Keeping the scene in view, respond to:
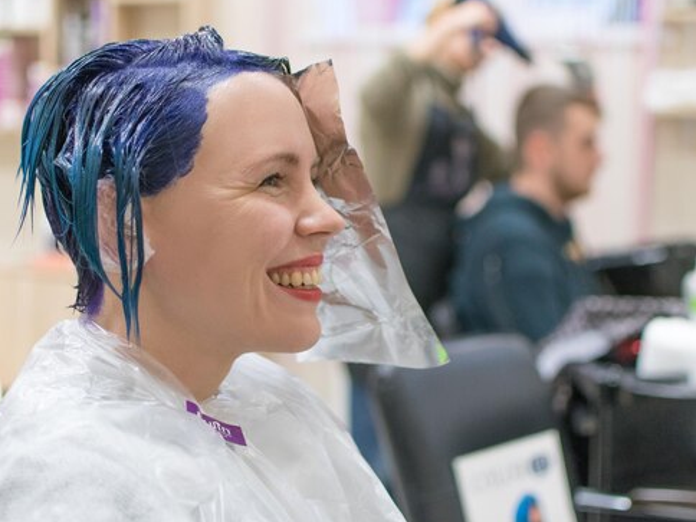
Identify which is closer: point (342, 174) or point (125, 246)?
point (125, 246)

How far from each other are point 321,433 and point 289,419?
0.04m

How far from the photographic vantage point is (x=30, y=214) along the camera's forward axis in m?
1.04

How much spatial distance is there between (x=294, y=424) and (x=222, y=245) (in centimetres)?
23

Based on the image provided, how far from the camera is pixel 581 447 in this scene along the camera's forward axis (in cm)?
241

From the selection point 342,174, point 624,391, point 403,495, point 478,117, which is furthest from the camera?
point 478,117

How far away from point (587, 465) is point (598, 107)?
1244 mm

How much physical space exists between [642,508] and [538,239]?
2.93 feet

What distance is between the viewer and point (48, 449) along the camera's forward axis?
2.75ft

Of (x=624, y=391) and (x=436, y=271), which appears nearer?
(x=624, y=391)

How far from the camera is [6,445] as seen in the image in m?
0.85

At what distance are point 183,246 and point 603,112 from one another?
2850mm

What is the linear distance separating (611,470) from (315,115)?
144 centimetres

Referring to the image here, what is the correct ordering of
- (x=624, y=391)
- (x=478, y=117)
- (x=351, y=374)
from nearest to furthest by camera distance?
(x=624, y=391)
(x=351, y=374)
(x=478, y=117)

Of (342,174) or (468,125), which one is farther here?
(468,125)

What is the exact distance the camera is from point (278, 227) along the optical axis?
0.96m

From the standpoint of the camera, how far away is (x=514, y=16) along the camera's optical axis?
3957 mm

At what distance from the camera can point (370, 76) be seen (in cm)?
309

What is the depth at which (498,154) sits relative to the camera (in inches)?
132

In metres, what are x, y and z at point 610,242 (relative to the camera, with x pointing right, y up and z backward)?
(0.91, 0.06, -3.96)

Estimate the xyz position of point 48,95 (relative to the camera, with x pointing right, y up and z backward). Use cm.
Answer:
(-25, 14, -95)

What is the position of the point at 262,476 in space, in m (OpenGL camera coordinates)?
(-0.07, -0.19, -0.99)

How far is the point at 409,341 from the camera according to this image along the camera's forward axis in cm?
118
